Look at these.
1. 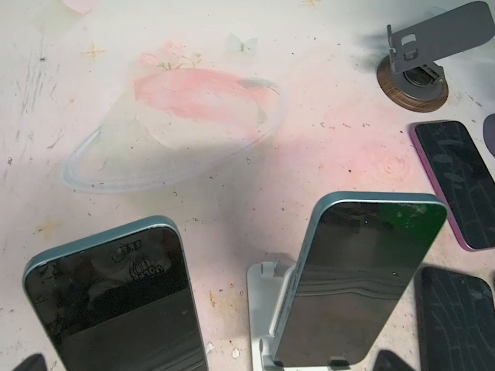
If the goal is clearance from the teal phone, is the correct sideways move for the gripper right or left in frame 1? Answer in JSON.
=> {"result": "right"}
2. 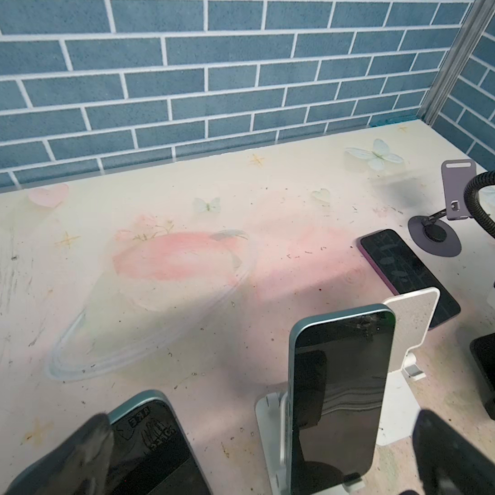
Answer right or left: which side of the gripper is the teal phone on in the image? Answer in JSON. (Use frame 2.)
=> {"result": "left"}
